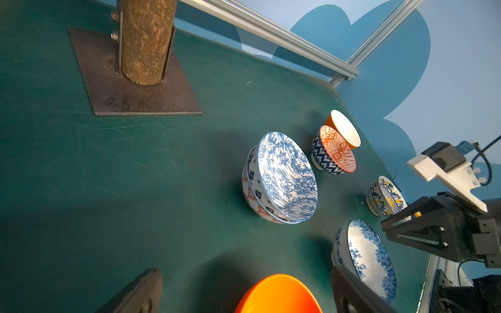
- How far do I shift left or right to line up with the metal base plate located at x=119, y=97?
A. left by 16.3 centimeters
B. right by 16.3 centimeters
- A
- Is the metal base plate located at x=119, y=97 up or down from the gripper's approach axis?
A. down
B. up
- B
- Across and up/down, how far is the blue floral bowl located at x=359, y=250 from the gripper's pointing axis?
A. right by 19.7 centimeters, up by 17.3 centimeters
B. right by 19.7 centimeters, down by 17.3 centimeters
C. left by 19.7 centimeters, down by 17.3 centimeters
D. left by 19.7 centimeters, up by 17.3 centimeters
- B
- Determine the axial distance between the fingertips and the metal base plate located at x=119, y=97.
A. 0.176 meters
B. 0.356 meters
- A
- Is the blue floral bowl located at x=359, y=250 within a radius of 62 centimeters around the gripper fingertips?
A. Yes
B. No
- A
